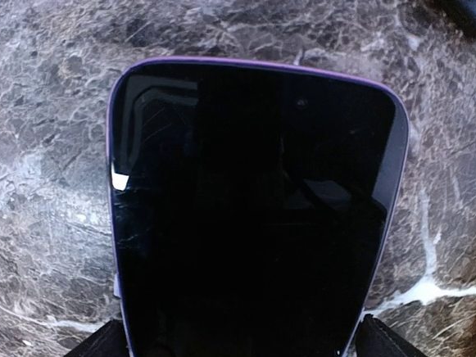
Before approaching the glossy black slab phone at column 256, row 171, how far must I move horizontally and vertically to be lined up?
right 0.1 inches, up 2.5 inches
